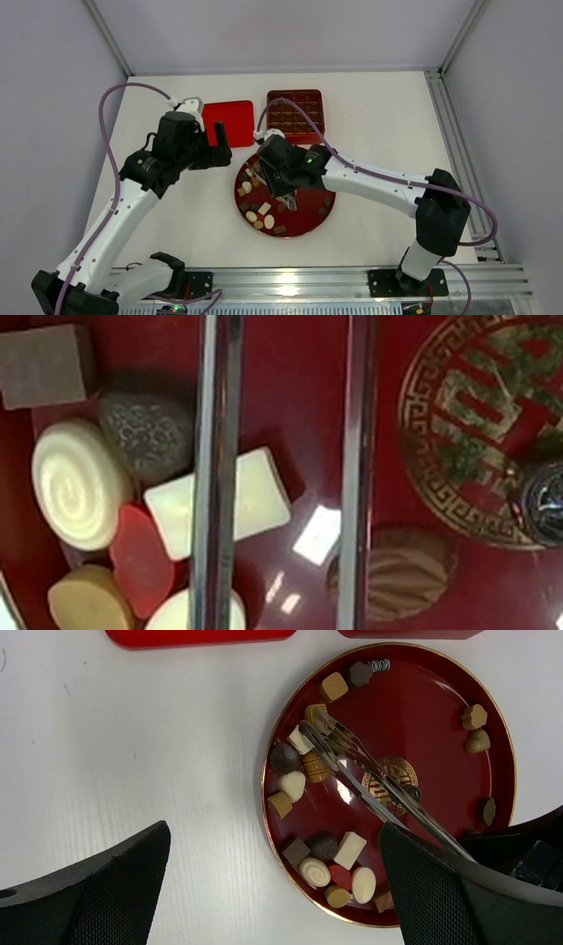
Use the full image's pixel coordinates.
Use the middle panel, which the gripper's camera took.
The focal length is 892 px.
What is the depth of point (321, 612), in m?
0.260
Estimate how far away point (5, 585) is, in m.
0.247
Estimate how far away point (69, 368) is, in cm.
23.2
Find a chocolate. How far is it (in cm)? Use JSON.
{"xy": [87, 483], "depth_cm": 24.5}
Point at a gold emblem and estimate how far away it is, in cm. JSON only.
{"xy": [468, 393], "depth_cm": 23.4}
